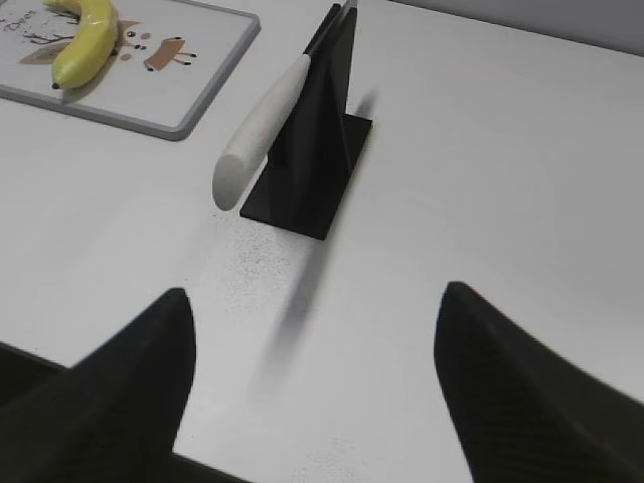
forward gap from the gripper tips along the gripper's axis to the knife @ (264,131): 17.6 centimeters
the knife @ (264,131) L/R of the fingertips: left
